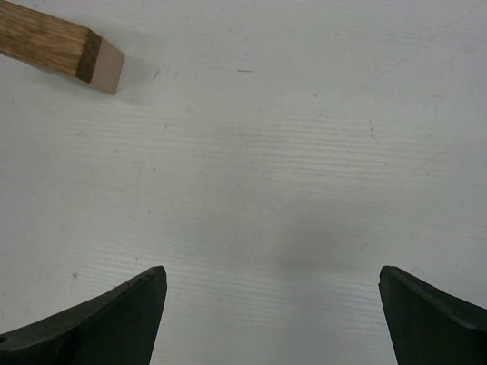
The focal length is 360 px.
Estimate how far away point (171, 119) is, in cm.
24.6
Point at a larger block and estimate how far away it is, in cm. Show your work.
Location: (41, 40)
Edges: (49, 69), (67, 21)
Apparent span = √((67 - 49)² + (69 - 21)²) = 51 px
Physical span ≈ 2.9 cm
Depth = focal length · physical span / apparent span = 360 · 2.9 / 51 = 20.5 cm
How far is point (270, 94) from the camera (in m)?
0.240
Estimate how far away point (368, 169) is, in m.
0.237
